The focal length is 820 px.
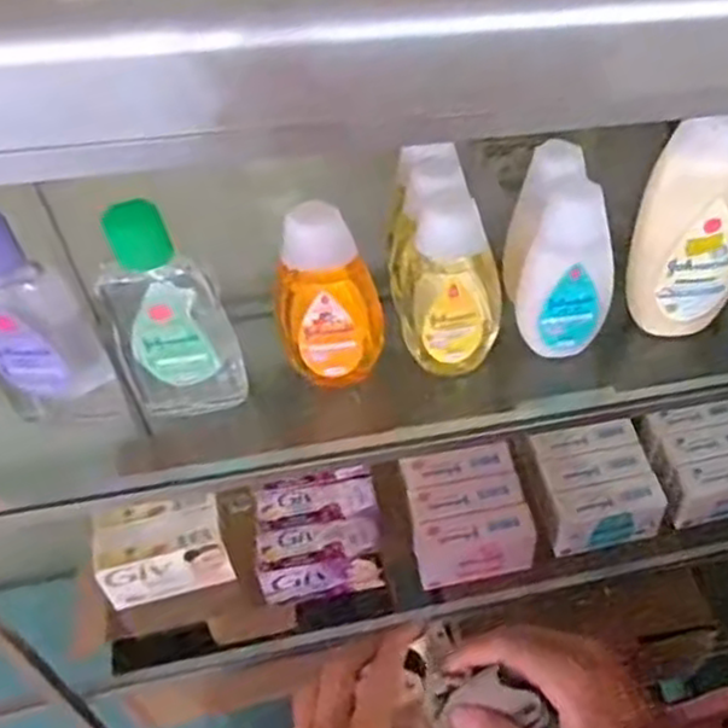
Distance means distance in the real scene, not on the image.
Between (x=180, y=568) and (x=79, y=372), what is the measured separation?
9.42 inches

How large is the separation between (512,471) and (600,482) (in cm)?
7.3

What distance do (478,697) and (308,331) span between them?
0.217 metres

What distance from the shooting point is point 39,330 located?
45.5cm

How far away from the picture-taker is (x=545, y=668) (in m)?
0.411

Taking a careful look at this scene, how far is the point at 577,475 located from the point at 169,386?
0.338 m

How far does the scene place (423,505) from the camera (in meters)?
0.650

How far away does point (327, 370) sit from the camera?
1.617 feet

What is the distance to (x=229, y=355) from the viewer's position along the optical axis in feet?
1.608

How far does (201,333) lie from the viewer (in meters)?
0.476

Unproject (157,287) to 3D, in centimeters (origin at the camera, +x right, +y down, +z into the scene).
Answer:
(-10.1, -3.7, 45.3)

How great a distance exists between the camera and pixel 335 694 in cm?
45.0

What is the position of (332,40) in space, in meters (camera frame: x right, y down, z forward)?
(-0.007, -0.102, 0.273)

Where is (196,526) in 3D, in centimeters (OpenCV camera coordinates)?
(-12.0, 12.5, 64.9)

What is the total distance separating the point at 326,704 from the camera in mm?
448

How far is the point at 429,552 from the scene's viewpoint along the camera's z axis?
2.120ft
